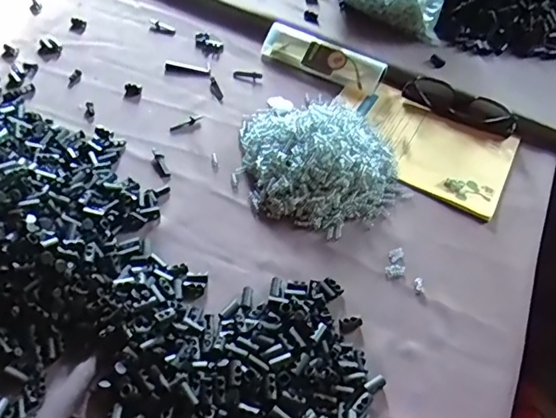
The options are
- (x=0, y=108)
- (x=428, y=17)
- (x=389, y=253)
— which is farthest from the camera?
(x=428, y=17)

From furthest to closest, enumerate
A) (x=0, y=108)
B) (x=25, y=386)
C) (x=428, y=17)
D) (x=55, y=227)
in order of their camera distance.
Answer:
(x=428, y=17) → (x=0, y=108) → (x=55, y=227) → (x=25, y=386)

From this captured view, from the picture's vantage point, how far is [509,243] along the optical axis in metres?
0.498

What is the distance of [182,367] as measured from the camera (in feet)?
1.202

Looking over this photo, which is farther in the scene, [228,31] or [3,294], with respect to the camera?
[228,31]

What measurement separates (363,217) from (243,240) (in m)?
0.120

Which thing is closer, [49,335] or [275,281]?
[49,335]

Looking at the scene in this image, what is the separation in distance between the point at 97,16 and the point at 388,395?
592 mm

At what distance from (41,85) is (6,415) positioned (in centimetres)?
37.1

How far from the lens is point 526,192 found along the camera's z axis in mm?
548

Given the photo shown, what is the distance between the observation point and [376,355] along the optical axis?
1.356ft

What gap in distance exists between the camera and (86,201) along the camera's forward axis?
44.8 centimetres

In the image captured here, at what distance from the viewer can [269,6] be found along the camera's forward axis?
703 millimetres

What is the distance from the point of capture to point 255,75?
0.622m

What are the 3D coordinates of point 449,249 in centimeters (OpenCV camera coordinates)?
(16.3, 3.8, 48.2)

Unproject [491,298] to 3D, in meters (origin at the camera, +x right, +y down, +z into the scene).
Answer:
(0.192, 0.080, 0.455)

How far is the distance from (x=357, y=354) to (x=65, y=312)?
230 mm

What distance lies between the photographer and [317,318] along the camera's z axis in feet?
1.362

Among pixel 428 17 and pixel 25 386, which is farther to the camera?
pixel 428 17

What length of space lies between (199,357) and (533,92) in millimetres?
536

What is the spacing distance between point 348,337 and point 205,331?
0.116 metres

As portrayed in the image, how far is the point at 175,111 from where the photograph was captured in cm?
57.1

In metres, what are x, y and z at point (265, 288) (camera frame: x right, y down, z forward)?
(-0.011, 0.068, 0.434)
